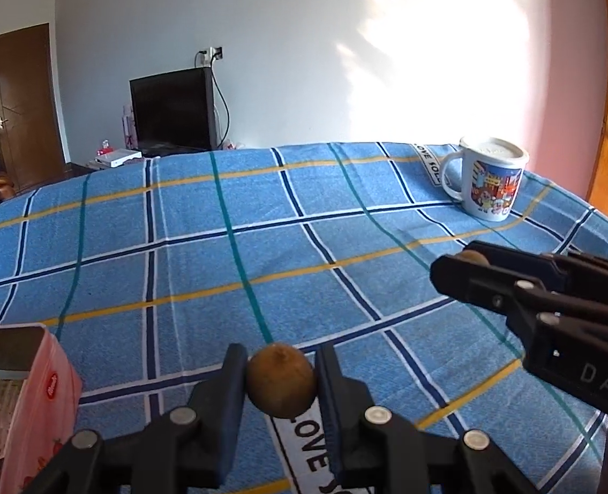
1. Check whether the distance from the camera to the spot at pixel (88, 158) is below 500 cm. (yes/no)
yes
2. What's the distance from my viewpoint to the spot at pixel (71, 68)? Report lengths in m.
2.481 m
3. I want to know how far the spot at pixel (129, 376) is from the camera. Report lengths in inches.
6.6 in
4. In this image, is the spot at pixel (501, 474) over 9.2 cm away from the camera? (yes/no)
no
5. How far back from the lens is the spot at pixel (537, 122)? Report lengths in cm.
82.1 cm
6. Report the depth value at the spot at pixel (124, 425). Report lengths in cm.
13.9 cm
